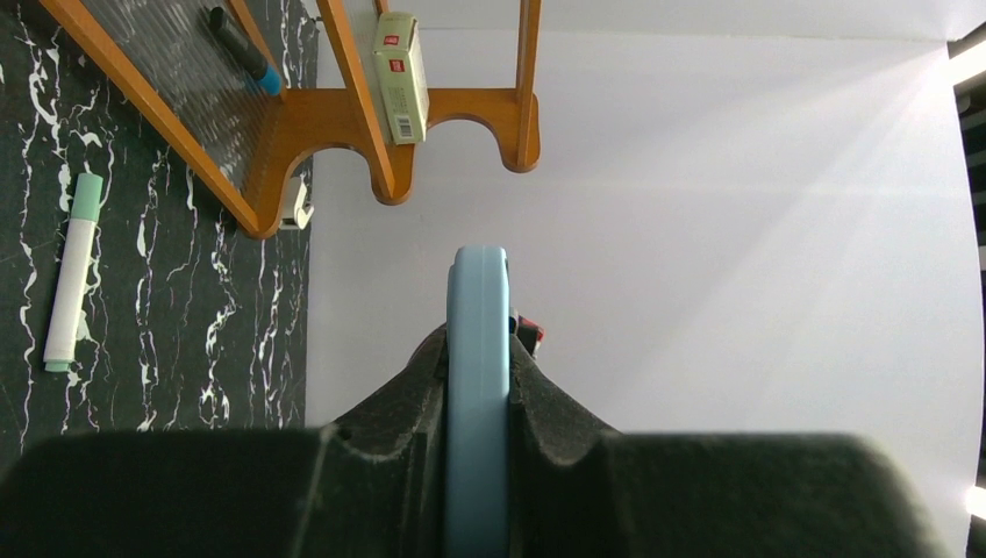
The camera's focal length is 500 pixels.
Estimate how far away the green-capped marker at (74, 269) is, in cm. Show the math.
True size ≈ 12.2 cm
Opposite edges: (55, 373), (93, 175)
Size in the image = √((93 - 55)² + (373 - 175)²) = 202 px
Distance = focal length × true size / size in the image = 500 × 12.2 / 202 = 30.2 cm
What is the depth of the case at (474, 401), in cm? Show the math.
True size ≈ 1.2 cm
Opposite edges: (448, 401), (508, 401)
Size in the image = 508 - 448 = 60 px
Distance = focal length × true size / size in the image = 500 × 1.2 / 60 = 10.0 cm
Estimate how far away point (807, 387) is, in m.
0.71
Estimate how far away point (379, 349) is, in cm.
74.4
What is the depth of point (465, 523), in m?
0.09
